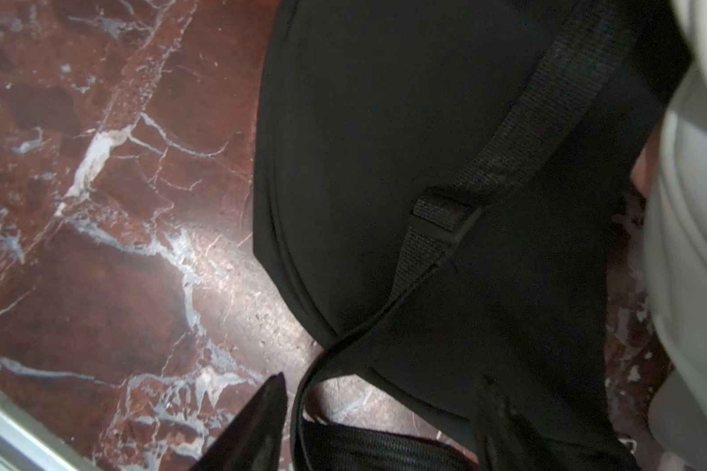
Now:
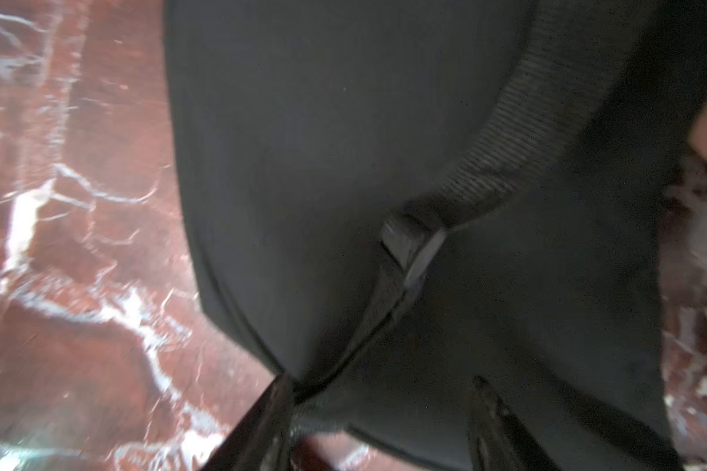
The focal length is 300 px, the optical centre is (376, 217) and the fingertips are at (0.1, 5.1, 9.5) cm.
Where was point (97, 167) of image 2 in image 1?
[176, 122]
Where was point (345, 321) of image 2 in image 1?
[374, 279]
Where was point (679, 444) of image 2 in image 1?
[613, 419]
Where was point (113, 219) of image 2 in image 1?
[180, 167]
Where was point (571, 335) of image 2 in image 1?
[539, 316]
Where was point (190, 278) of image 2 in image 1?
[238, 228]
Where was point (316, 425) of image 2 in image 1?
[335, 375]
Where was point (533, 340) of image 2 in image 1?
[510, 316]
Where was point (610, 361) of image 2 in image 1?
[566, 340]
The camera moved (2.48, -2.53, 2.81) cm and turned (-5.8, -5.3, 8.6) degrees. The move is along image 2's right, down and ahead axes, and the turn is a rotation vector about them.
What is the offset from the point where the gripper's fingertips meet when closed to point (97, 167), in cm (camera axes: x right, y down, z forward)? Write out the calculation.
Same point in image 1: (176, 122)
Lens distortion: small
Corrected for the turn = (176, 122) rotated by (5.8, 5.3, -8.6) degrees = (195, 123)
Disparity in x = 195 − 97 = 98 px
Pixels from centre = 195 − 376 = -181 px
Depth = (focal length × move right − pixels from centre × move ahead) ÷ disparity = (300 × 2.48 − (-181) × 2.81) ÷ 98 = (744 − (-508.61)) ÷ 98 = 1252.61 ÷ 98 = 12.8 cm
Right of the camera = (x − centre x) × depth ÷ focal length = (97 − 376) × 12.8 ÷ 300 = -11.9 cm
Down from the camera = (y − centre y) × depth ÷ focal length = (167 − 217) × 12.8 ÷ 300 = -2.1 cm
Offset = (right, down, depth) − fingertips = (-11.9, -2.1, 12.8) − (0.1, 5.1, 9.5) = (-12.0, -7.2, 3.3) cm
Between the fingers? no
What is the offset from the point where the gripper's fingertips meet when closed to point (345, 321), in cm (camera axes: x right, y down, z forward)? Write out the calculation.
Same point in image 1: (374, 279)
Lens distortion: small
Corrected for the turn = (374, 279) rotated by (5.8, 5.3, -8.6) degrees = (409, 246)
Disparity in y = 246 − 321 = -75 px
Pixels from centre = 246 − 217 = 29 px
Depth = (focal length × move down − pixels from centre × move ahead) ÷ disparity = (300 × (-2.53) − 29 × 2.81) ÷ (-75) = (-759 − 81.49) ÷ (-75) = -840.49 ÷ (-75) = 11.2 cm
Right of the camera ≈ -1.2 cm
Down from the camera ≈ 3.6 cm
Offset = (right, down, depth) − fingertips = (-1.2, 3.6, 11.2) − (0.1, 5.1, 9.5) = (-1.3, -1.5, 1.7) cm
Between the fingers? no
